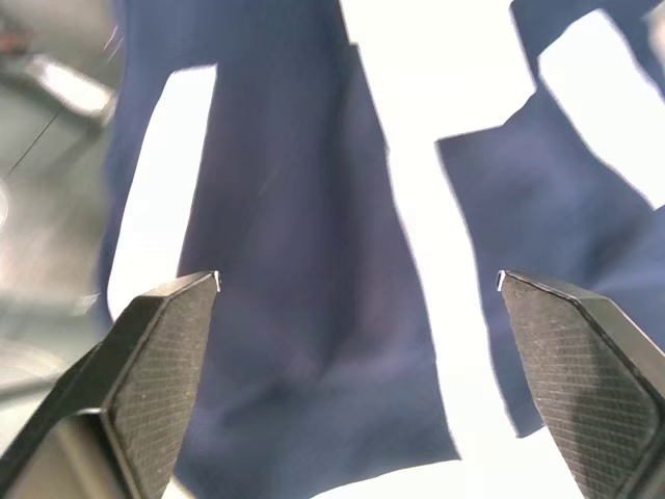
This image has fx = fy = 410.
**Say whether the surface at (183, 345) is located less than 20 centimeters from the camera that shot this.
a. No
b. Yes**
b.

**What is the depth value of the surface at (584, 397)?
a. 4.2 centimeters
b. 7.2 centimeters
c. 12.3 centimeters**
b.

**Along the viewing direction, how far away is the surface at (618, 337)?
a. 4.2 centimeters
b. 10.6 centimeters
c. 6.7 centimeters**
c.

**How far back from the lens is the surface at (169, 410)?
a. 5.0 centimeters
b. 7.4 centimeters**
b.

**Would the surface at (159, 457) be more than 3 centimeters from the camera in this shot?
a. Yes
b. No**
a.

